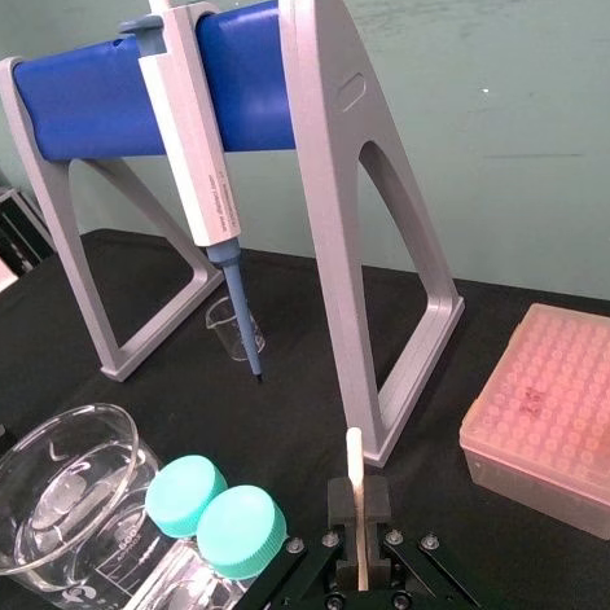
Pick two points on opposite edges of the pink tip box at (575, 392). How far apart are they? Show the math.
True span ~ 12.3 cm
Edges: (527, 504), (608, 319)
Apparent span = sqrt((608 - 527)**2 + (504 - 319)**2) = 202 px
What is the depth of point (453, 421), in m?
0.357
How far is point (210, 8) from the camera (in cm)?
26.6
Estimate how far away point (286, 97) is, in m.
0.257
